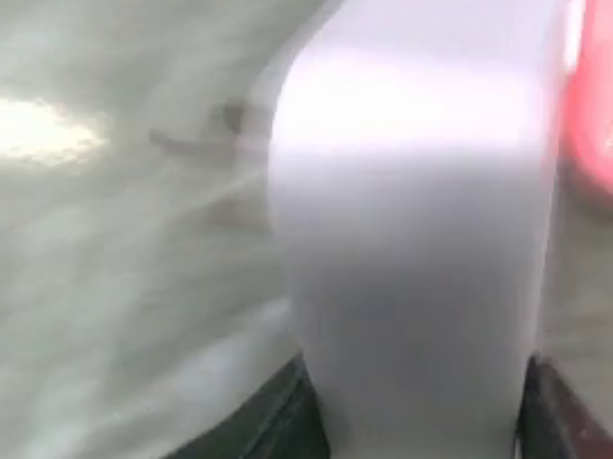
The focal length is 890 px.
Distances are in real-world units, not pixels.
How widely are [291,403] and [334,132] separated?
0.130 feet

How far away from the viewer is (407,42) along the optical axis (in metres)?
0.10

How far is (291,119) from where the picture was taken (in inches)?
3.96

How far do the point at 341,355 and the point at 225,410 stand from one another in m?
0.09

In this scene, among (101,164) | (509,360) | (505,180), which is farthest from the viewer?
(101,164)

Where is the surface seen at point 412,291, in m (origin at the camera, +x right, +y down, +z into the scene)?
(0.013, 0.008, 0.110)

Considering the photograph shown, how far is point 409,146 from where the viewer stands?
9.8cm

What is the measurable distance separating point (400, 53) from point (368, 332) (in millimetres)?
38

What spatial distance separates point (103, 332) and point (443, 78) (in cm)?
12.3

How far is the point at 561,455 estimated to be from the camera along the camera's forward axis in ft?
0.32

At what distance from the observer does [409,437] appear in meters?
0.14

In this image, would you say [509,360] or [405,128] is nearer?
[405,128]

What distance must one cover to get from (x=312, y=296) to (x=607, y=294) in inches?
5.39

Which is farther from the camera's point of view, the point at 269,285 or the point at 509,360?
the point at 269,285

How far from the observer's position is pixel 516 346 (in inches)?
4.61

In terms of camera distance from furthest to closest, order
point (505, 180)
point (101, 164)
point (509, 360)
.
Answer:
1. point (101, 164)
2. point (509, 360)
3. point (505, 180)

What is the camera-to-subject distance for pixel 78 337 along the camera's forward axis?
199 mm

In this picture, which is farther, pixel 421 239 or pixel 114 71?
pixel 114 71

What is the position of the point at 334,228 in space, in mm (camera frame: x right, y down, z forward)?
(4, 0, 105)

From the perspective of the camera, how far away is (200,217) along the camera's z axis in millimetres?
205

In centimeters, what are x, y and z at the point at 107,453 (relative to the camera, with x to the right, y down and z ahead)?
(-4.2, 4.8, 19.9)

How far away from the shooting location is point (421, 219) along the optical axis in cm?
10.2

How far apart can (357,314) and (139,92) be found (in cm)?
10.5
